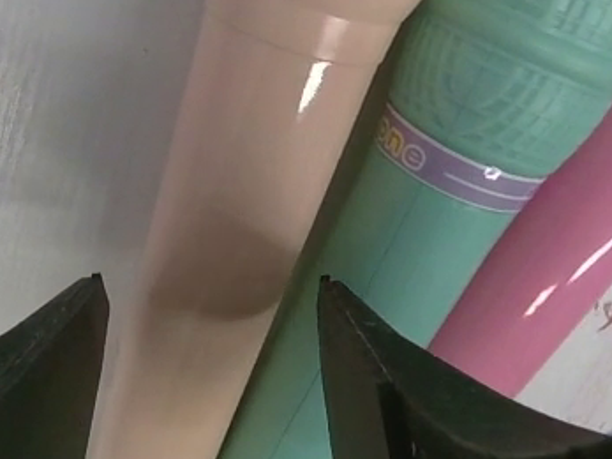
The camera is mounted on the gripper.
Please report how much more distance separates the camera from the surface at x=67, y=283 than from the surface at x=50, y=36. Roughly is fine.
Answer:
From the viewpoint, the surface at x=67, y=283 is farther than the surface at x=50, y=36 by approximately 30 mm.
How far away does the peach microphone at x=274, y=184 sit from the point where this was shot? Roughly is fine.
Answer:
Looking through the camera, the peach microphone at x=274, y=184 is about 133 mm away.
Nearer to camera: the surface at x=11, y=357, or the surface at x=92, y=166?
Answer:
The surface at x=11, y=357 and the surface at x=92, y=166 differ in depth, and the closer of them is the surface at x=11, y=357.
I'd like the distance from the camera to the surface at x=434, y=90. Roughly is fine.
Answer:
Seen from the camera, the surface at x=434, y=90 lies at a depth of 137 mm.
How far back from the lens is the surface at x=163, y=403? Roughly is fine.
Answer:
From where the picture was taken, the surface at x=163, y=403 is about 159 mm away.
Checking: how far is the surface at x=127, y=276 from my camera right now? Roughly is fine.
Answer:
The estimated depth of the surface at x=127, y=276 from the camera is 178 mm.
